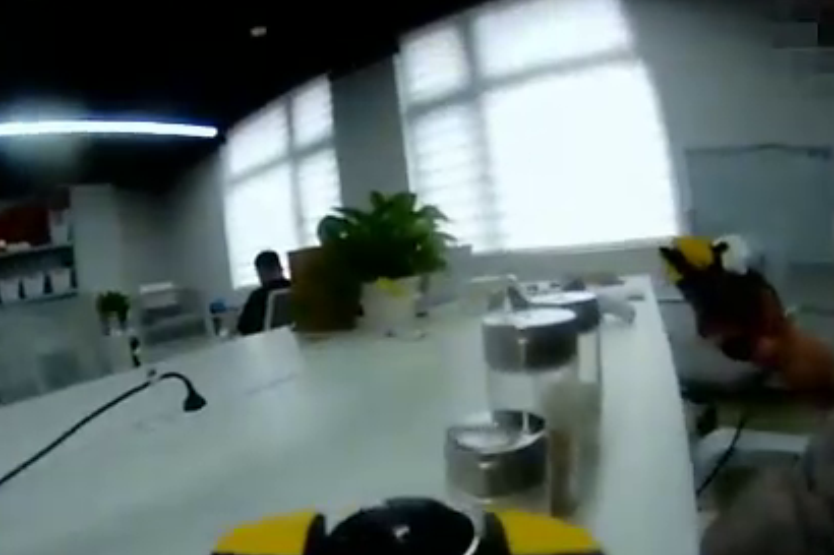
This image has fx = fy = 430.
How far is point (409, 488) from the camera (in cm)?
30.0
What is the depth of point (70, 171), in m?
3.629
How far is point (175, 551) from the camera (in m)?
0.224
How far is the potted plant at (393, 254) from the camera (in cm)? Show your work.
True span ≈ 27.3 cm
Opposite edges: (354, 278), (440, 228)
Apparent span = √((440 - 354)² + (278 - 228)²) = 99 px
Distance = focal length × true span / apparent span = 430 × 27.3 / 99 = 118.6 cm
